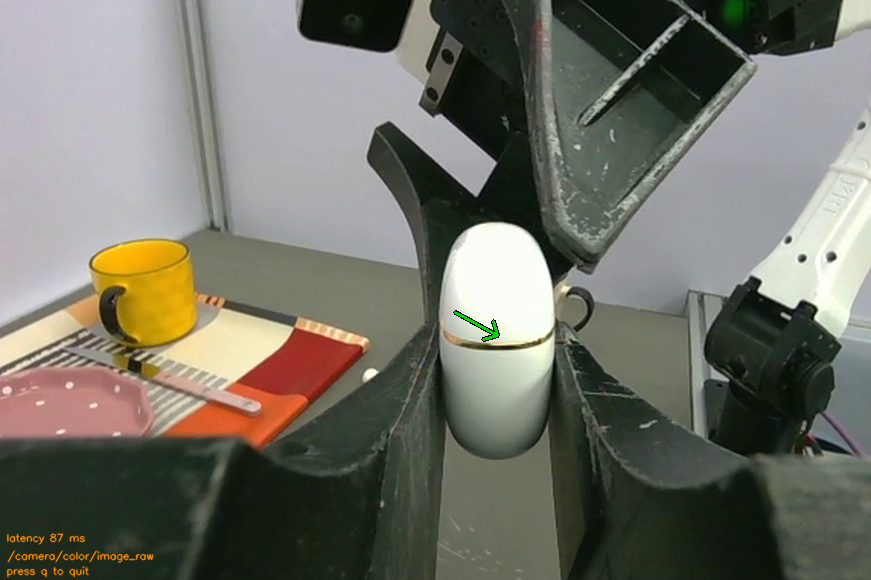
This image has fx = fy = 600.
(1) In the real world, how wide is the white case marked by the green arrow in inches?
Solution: About 0.8 inches.
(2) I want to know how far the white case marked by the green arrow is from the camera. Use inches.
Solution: About 4.2 inches.
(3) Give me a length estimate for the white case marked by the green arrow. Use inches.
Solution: About 1.8 inches.
